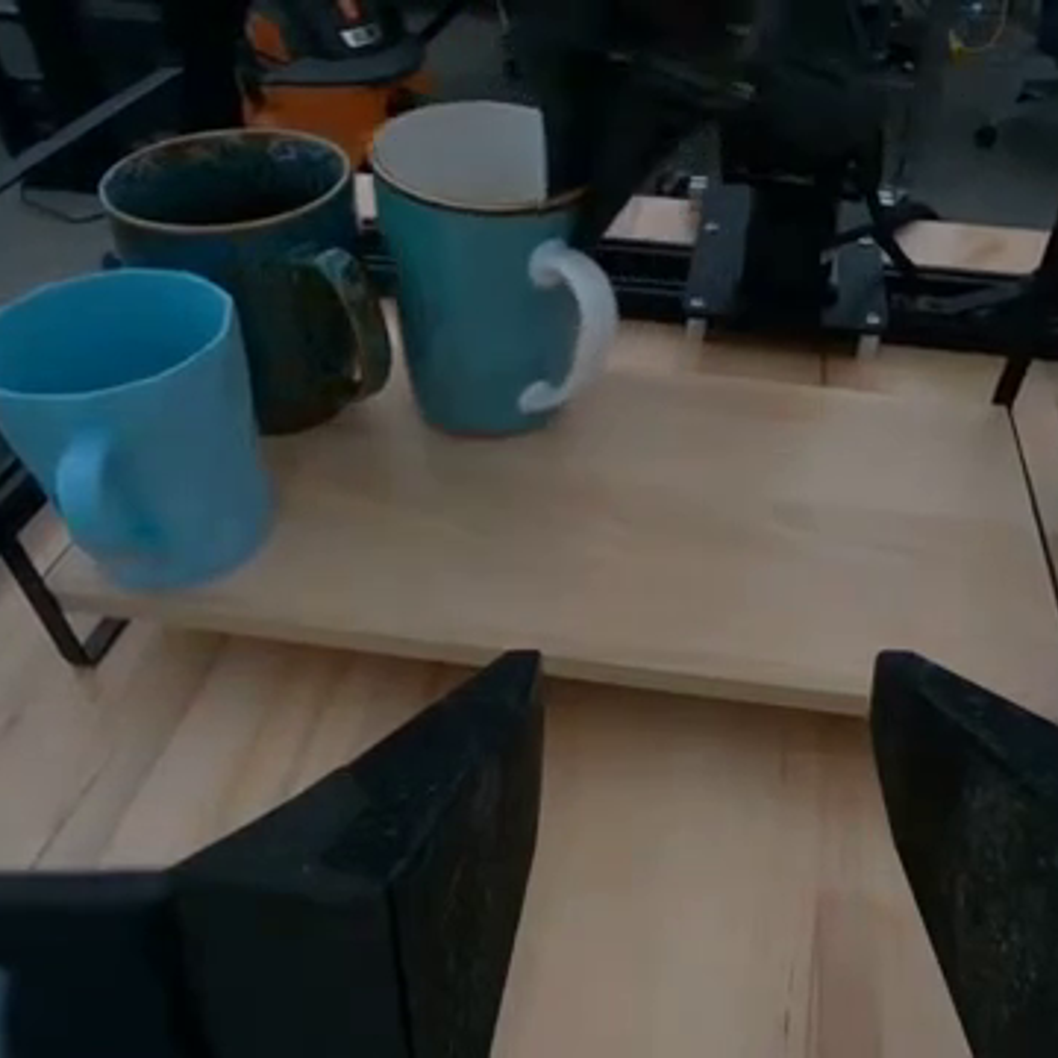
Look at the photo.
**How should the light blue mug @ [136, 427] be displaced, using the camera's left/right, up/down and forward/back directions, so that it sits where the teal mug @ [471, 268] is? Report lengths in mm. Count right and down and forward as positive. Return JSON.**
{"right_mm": 101, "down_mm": -68, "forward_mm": 56}

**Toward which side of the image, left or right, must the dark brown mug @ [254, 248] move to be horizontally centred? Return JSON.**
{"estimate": "right"}

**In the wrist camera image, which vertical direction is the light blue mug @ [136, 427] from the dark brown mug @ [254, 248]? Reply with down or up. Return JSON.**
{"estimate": "down"}

